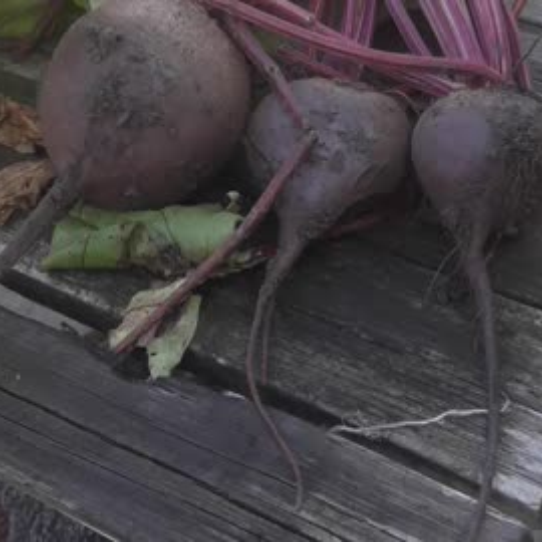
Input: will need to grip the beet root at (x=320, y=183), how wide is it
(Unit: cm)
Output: Roughly 6.6 cm
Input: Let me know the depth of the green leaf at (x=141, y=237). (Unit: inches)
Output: Roughly 29.1 in
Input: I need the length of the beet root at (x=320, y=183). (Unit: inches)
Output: Roughly 7.3 in
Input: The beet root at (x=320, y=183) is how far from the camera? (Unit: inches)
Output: Roughly 28.5 in
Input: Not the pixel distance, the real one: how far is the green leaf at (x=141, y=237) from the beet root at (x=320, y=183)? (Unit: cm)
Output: Roughly 8.5 cm
